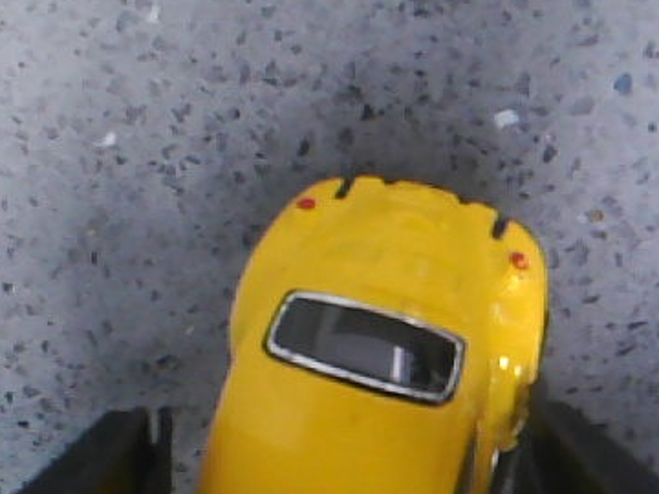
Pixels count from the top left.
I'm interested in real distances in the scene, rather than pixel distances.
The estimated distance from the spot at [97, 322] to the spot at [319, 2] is 72 millimetres.
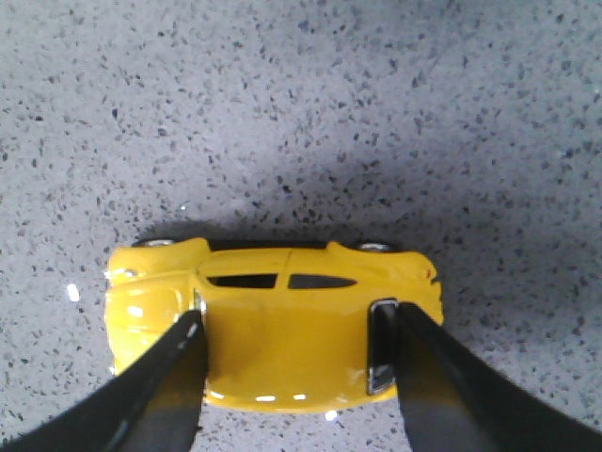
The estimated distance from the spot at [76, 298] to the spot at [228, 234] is 59 millimetres.
